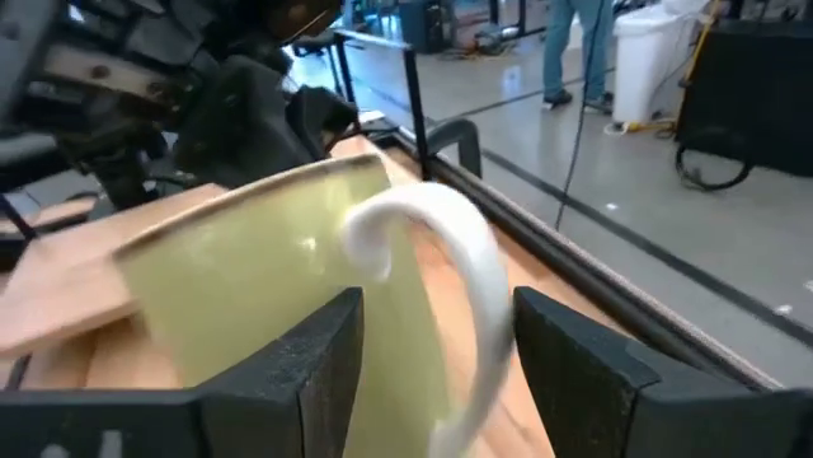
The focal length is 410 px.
1. How far must the jaws travel forward to reach the level of the white handle at x=430, y=202?
0.5 centimeters
2. How far am I from the mug at x=235, y=267, measured at the fingertips?
5.6 centimeters
3. Does the hand's line of travel pass the white handle at x=430, y=202 at a distance of 1.4 centimeters or less? Write 1 for yes and 0 for no.
0
